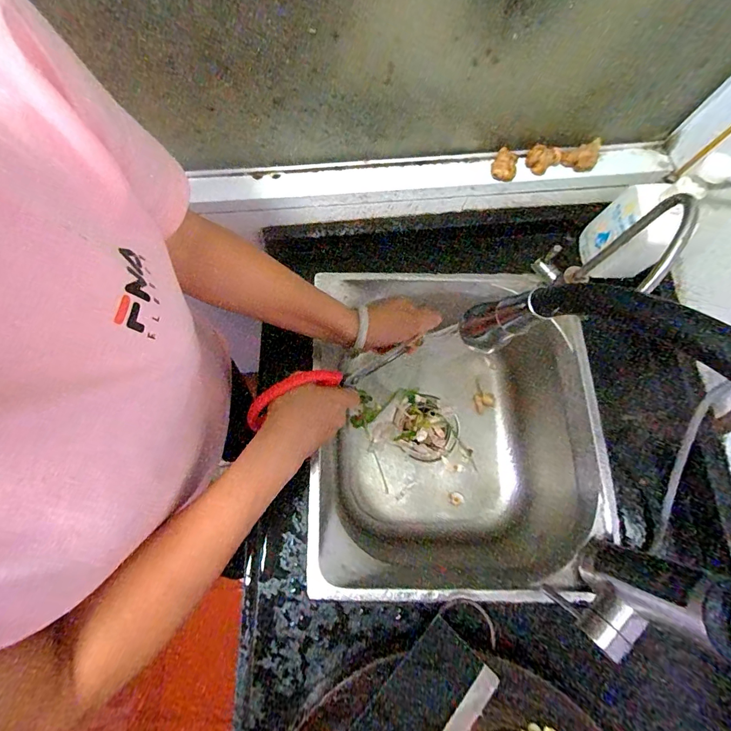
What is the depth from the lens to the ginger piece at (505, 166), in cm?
50.7
